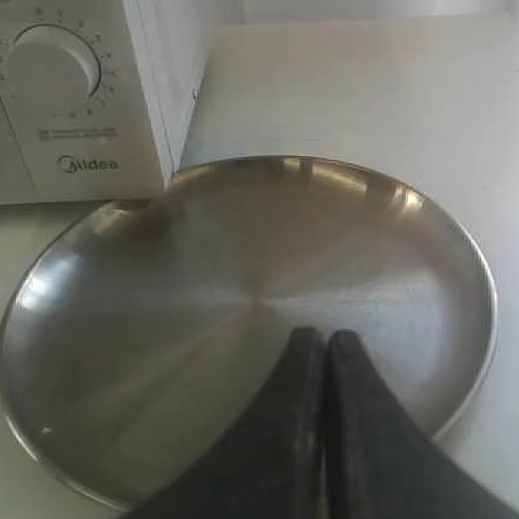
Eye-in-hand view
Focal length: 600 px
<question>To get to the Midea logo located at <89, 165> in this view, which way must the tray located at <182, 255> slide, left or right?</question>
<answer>Left.</answer>
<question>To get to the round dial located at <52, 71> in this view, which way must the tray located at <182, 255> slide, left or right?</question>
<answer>Left.</answer>
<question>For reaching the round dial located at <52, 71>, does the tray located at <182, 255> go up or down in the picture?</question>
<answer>Up.</answer>
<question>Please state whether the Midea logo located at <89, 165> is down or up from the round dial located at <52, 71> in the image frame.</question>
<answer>Down.</answer>
